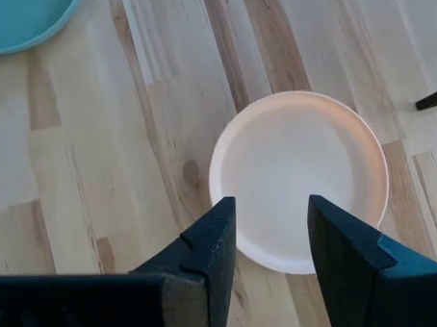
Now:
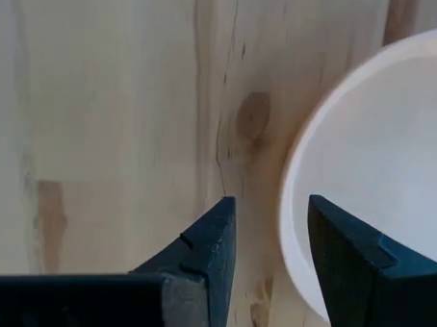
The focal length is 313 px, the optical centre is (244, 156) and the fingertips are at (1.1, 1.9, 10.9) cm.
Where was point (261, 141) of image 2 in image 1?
[199, 183]
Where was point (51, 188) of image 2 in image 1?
[104, 242]
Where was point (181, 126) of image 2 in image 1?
[157, 188]
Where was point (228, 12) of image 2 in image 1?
[162, 130]
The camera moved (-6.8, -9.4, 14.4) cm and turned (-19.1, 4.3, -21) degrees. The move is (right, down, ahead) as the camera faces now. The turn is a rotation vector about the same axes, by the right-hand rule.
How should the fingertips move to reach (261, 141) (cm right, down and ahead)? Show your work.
Same point in image 1: (199, 183)
Lens distortion: small
Corrected for the turn = (199, 183) rotated by (19.1, -4.3, 21) degrees = (186, 55)
Parallax in y = 55 - 141 = -86 px
Pixels from centre = 55 - 156 = -101 px
Depth = (focal length × move down - pixels from centre × move ahead) / parallax = (313 × (-9.4) - (-101) × 14.4) / (-86) = (-2942.2 - (-1454.4)) / (-86) = -1487.8 / (-86) = 17.3 cm
Right of the camera = (x - centre x) × depth / focal length = (261 - 244) × 17.3 / 313 = 0.9 cm
Down from the camera = (y - centre y) × depth / focal length = (141 - 156) × 17.3 / 313 = -0.8 cm
Offset = (right, down, depth) - fingertips = (0.9, -0.8, 17.3) - (1.1, 1.9, 10.9) = (-0.2, -2.7, 6.4) cm
Would the fingertips close on that exact spot? no
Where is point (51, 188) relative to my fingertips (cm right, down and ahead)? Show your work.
Same point in image 1: (104, 242)
Lens distortion: small
Corrected for the turn = (104, 242) rotated by (19.1, -4.3, 21) degrees = (73, 77)
Parallax in y = 77 - 188 = -111 px
Pixels from centre = 77 - 156 = -79 px
Depth = (focal length × move down - pixels from centre × move ahead) / parallax = (313 × (-9.4) - (-79) × 14.4) / (-111) = (-2942.2 - (-1137.6)) / (-111) = -1804.6 / (-111) = 16.3 cm
Right of the camera = (x - centre x) × depth / focal length = (51 - 244) × 16.3 / 313 = -10.1 cm
Down from the camera = (y - centre y) × depth / focal length = (188 - 156) × 16.3 / 313 = 1.7 cm
Offset = (right, down, depth) - fingertips = (-10.1, 1.7, 16.3) - (1.1, 1.9, 10.9) = (-11.2, -0.2, 5.4) cm
Would the fingertips close on that exact spot? no
